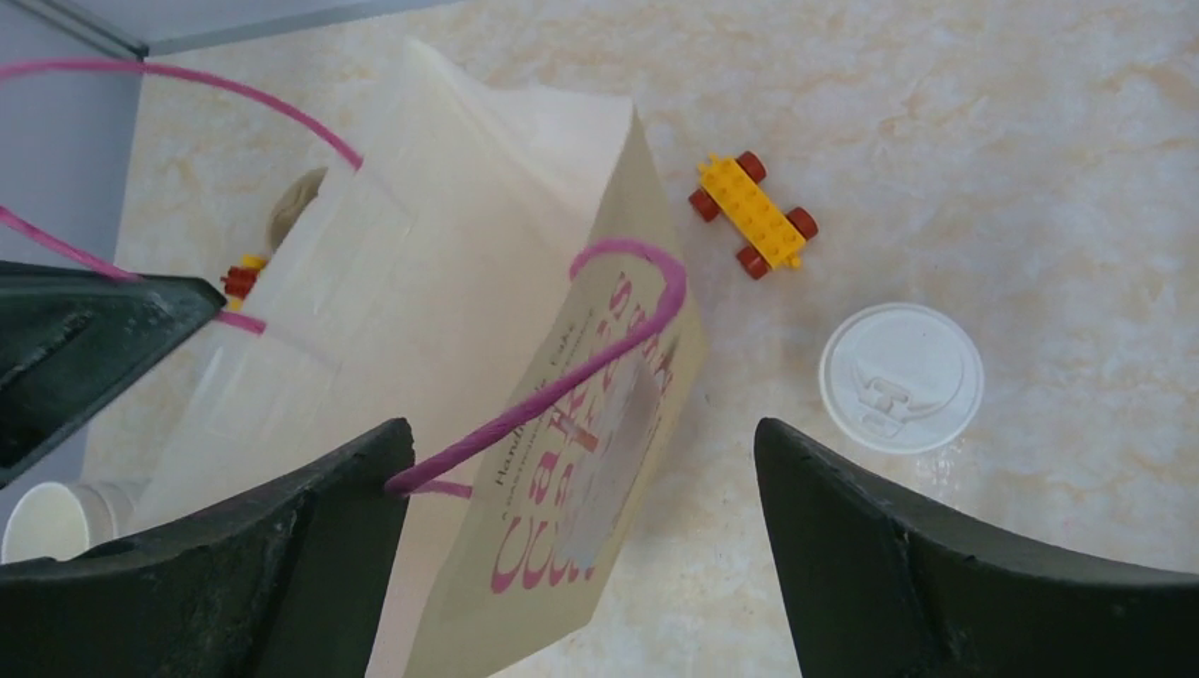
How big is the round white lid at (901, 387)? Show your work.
Real span ≈ 8.6 cm
Edge pixels: (901, 304), (901, 454)
Span in the image = 454 − 304 = 150 px
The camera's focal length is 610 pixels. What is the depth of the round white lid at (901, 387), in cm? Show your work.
Distance from the camera = focal length × real span ÷ span in the image = 610 × 8.6 ÷ 150 = 35.0 cm
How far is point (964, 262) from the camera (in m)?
0.45
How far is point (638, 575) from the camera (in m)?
0.50
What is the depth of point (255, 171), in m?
0.69
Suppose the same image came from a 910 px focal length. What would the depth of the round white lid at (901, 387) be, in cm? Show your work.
Distance from the camera = focal length × real span ÷ span in the image = 910 × 8.6 ÷ 150 = 52.2 cm
